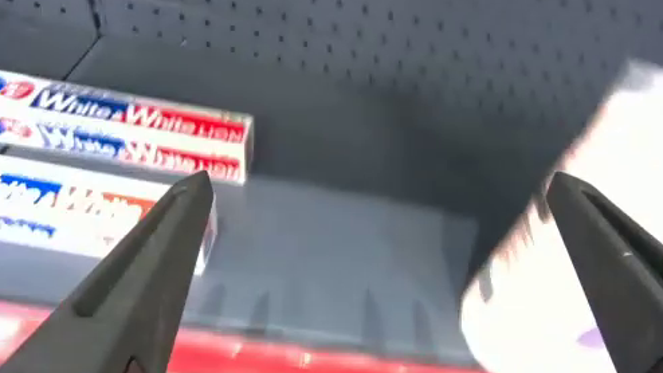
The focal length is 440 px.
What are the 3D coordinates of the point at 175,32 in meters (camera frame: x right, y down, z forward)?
(-0.172, -0.168, 0.500)

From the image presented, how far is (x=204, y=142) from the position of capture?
351 mm

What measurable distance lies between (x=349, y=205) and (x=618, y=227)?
279 mm

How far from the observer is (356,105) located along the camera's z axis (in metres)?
0.475

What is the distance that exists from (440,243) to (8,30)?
0.482 metres

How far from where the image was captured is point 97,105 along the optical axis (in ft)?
1.164

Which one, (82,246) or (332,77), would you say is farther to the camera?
(332,77)

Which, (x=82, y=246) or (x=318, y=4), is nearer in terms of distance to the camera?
(x=82, y=246)

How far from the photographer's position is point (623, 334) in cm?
8.7

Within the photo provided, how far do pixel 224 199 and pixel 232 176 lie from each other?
2.2 cm

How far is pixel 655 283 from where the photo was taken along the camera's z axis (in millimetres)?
80

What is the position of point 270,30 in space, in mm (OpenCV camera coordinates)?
(-67, -170, 493)

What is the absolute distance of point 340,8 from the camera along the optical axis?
47.4cm

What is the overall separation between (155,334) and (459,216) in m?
0.332

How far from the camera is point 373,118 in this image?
1.517 feet

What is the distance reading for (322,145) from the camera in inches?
16.57
